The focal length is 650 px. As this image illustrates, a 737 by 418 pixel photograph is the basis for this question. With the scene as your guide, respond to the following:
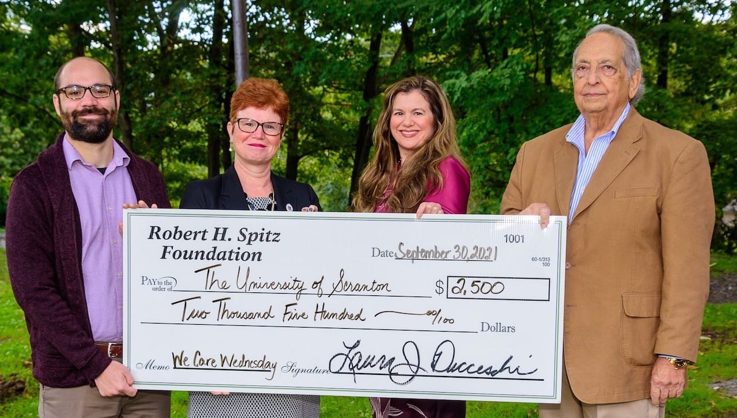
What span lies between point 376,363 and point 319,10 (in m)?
9.96

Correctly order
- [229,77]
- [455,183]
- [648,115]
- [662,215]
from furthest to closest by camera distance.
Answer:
[229,77] → [648,115] → [455,183] → [662,215]

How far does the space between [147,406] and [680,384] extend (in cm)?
247

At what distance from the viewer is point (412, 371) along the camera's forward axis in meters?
2.96

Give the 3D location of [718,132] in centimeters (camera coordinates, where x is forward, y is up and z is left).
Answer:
(1130, 133, -611)

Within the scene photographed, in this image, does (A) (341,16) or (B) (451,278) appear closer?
(B) (451,278)

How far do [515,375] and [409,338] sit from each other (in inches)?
19.7

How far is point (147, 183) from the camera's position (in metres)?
3.21

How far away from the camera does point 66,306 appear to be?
9.21 feet

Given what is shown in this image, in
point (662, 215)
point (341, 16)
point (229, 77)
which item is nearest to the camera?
point (662, 215)

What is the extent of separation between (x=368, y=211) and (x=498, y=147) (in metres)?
7.00

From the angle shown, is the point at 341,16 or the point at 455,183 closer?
the point at 455,183

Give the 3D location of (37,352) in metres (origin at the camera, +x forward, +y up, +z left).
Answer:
(2.92, -0.65, 1.49)

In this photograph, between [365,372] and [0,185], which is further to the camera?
[0,185]

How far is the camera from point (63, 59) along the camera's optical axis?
14477 mm

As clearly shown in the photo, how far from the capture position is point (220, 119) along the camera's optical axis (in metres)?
13.4

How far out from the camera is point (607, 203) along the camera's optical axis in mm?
2834

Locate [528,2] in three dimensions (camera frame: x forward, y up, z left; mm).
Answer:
(9281, 2958, -2290)

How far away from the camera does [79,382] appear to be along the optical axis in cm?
289

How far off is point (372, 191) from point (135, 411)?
1.63 m

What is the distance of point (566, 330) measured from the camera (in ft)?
9.73

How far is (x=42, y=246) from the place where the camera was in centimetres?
283

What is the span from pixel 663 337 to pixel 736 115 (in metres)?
10.7
